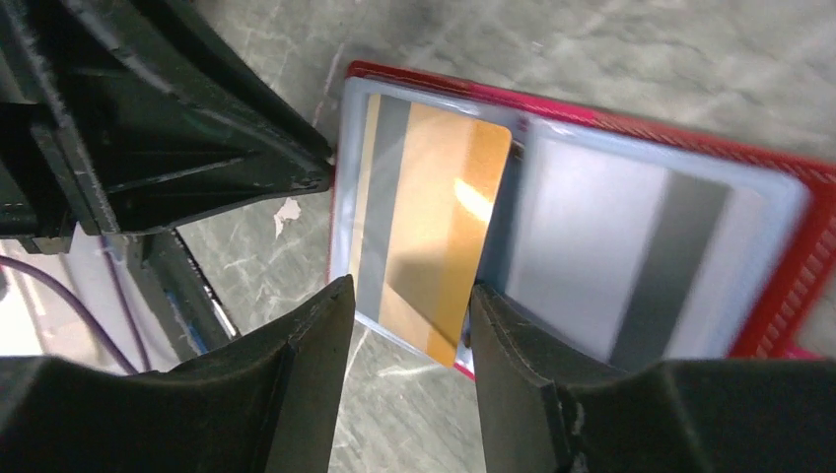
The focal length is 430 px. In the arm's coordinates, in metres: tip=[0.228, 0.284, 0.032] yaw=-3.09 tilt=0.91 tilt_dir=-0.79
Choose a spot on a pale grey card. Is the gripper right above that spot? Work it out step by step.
Pale grey card: at (631, 256)
Spot straight below the gripper: (420, 283)
Gap right in the image ≈ 0.067 m
Gap up in the image ≈ 0.021 m
Image right, in the arm's axes = (cos(yaw), sin(yaw)) = (cos(-3.09), sin(-3.09)) = (-0.999, -0.052)
Image up, in the arm's axes = (-sin(yaw), cos(yaw)) = (0.052, -0.999)
Move = gap right × image right + gap up × image up = 0.067 × (-0.999, -0.052) + 0.021 × (0.052, -0.999) = (-0.066, -0.024) m
Goal = tip + move = (0.228, 0.284) + (-0.066, -0.024) = (0.162, 0.260) m
Length of the move = √((-0.066)² + (-0.024)²) = 0.070 m
Lined up (within 0.02 m)? 0.070 ≥ 0.02, so no
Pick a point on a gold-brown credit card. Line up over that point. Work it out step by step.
Gold-brown credit card: at (434, 228)
Spot straight below the gripper: (420, 283)
Gap right in the image ≈ 0.006 m
Gap up in the image ≈ 0.021 m
Image right, in the arm's axes = (cos(yaw), sin(yaw)) = (cos(-3.09), sin(-3.09)) = (-0.999, -0.052)
Image up, in the arm's axes = (-sin(yaw), cos(yaw)) = (0.052, -0.999)
Move = gap right × image right + gap up × image up = 0.006 × (-0.999, -0.052) + 0.021 × (0.052, -0.999) = (-0.005, -0.021) m
Goal = tip + move = (0.228, 0.284) + (-0.005, -0.021) = (0.223, 0.263) m
Length of the move = √((-0.005)² + (-0.021)²) = 0.022 m
Already lined up (within 0.02 m)? 0.022 ≥ 0.02, so no
